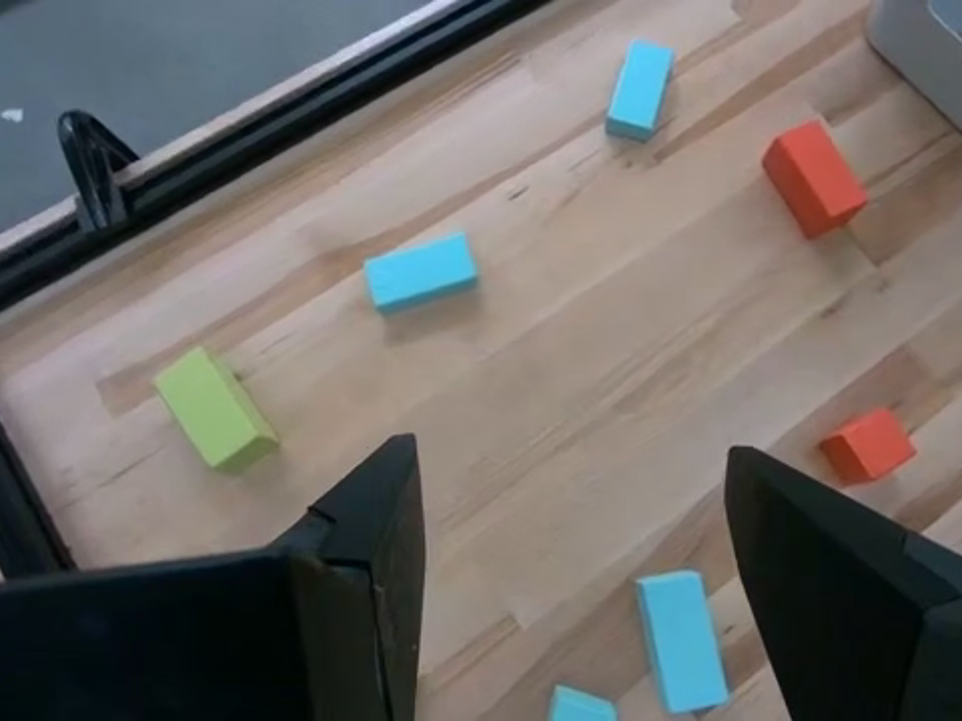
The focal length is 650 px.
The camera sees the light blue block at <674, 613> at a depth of 32.2 centimeters.
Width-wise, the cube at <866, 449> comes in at 4.1 centimeters.
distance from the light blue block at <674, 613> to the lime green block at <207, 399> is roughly 26.2 centimeters
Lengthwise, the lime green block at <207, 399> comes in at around 6.5 centimeters.
